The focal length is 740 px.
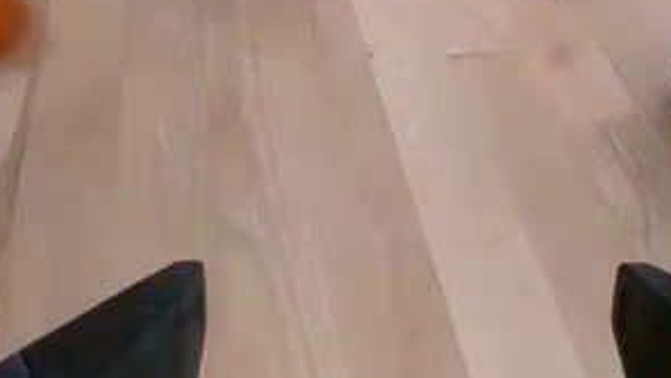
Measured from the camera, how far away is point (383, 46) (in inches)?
17.10

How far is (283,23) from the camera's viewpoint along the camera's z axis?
0.45 m

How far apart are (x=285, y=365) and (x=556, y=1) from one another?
0.31 metres

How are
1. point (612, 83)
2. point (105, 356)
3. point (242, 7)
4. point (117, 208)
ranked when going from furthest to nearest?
point (242, 7), point (612, 83), point (117, 208), point (105, 356)

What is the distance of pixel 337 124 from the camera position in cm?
39.0

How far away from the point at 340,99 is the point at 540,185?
0.380ft

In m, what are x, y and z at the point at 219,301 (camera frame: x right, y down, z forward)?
(-0.049, 0.048, 0.316)

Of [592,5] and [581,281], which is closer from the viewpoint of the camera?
[581,281]

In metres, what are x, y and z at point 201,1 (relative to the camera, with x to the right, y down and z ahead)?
(-0.085, -0.119, 0.462)

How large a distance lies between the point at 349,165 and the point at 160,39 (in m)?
0.15

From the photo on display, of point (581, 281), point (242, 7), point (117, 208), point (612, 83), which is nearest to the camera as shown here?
point (581, 281)

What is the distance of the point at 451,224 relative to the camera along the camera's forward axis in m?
0.35

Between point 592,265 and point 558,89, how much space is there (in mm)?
121

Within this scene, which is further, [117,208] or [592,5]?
[592,5]

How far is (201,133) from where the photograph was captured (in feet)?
1.26

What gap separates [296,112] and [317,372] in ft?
0.50

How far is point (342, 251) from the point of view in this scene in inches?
13.19

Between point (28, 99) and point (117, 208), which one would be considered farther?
point (28, 99)

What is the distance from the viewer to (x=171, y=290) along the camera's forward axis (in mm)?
93

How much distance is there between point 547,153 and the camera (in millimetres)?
379

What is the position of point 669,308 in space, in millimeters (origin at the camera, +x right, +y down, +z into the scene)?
(41, 15, 90)

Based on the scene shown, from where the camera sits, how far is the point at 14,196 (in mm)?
351
